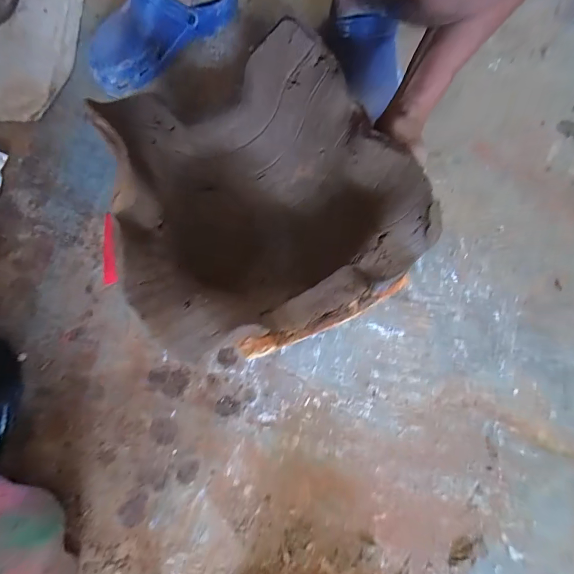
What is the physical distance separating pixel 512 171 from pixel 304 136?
0.360m

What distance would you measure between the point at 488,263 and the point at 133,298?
0.501 m

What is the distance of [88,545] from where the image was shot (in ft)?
1.400

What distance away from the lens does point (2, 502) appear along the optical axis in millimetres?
360

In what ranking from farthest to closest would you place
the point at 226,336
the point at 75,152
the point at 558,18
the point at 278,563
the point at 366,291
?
the point at 558,18
the point at 75,152
the point at 278,563
the point at 366,291
the point at 226,336

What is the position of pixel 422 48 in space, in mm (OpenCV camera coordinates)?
(151, -268, 369)

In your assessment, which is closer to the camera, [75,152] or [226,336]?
[226,336]

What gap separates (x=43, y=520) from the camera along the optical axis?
37.5 cm

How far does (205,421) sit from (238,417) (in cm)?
4.6

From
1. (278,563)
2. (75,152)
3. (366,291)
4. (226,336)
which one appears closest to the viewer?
(226,336)

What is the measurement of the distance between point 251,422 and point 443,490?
0.907 ft

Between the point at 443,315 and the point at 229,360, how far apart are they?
32.9 cm

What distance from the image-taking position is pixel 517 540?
0.436 m

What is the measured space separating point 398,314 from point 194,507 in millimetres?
391

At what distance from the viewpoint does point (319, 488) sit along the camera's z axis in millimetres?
446

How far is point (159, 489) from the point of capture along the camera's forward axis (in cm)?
44.4

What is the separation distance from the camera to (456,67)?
35.6 centimetres

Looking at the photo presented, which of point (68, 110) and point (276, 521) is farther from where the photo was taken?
point (68, 110)

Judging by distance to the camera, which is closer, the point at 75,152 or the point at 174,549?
the point at 174,549

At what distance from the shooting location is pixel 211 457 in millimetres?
452

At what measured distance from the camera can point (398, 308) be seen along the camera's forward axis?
0.498m

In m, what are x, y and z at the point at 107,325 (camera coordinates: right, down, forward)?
(-0.264, 0.057, 0.484)

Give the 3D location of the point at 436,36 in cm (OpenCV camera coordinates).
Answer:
(15.8, -26.5, 34.9)
